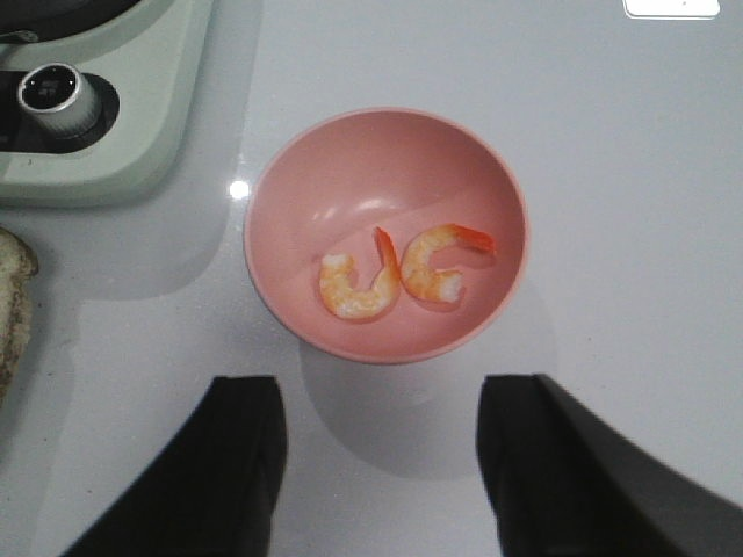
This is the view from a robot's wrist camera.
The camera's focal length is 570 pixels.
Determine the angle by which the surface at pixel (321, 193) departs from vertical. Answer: Roughly 28°
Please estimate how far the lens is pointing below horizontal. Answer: Roughly 68°
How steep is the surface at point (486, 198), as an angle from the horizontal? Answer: Roughly 62°
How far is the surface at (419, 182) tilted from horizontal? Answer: Roughly 57°
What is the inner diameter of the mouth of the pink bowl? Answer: Roughly 0.129 meters
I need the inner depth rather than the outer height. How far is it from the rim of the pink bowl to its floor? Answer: Roughly 0.051 meters
